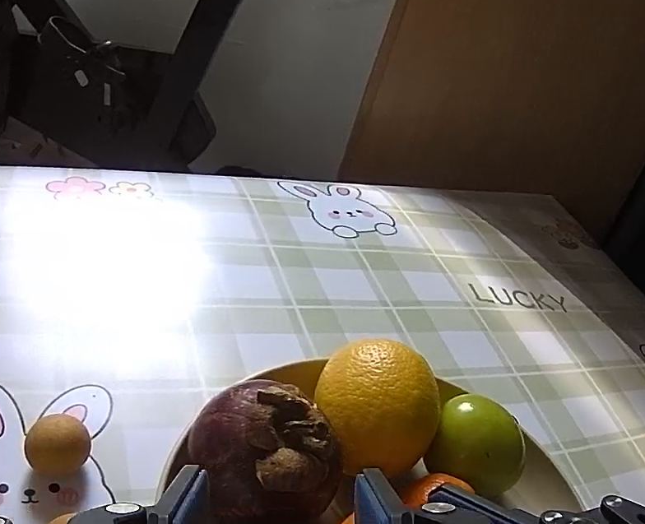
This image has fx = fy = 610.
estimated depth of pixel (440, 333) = 14.9 inches
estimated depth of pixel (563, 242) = 22.0 inches
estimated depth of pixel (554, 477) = 10.6 inches
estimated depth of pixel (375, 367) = 9.9 inches
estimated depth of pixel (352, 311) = 14.7 inches
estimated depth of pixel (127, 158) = 41.3 inches
